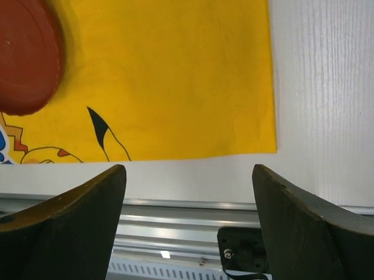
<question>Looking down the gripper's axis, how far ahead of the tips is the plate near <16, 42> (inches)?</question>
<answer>roughly 7.7 in</answer>
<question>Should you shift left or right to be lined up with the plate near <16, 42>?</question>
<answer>left</answer>
